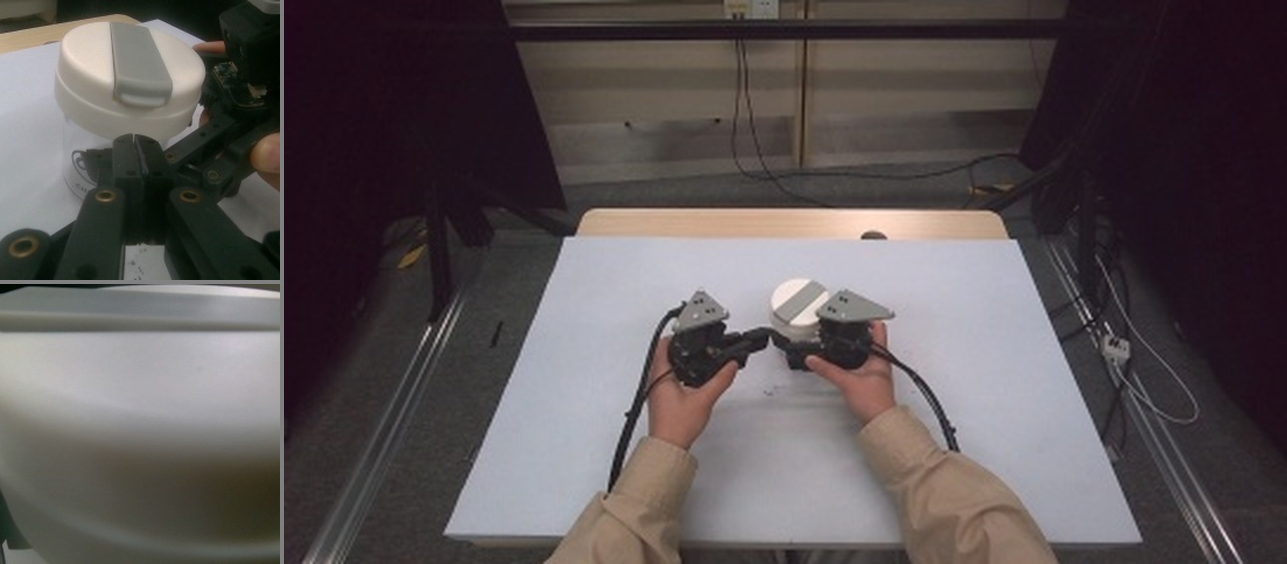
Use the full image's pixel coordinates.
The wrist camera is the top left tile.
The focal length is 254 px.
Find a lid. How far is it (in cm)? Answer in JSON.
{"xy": [94, 88], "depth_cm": 11.5}
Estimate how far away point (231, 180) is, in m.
0.118
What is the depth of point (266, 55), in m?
0.116
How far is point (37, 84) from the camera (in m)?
0.300
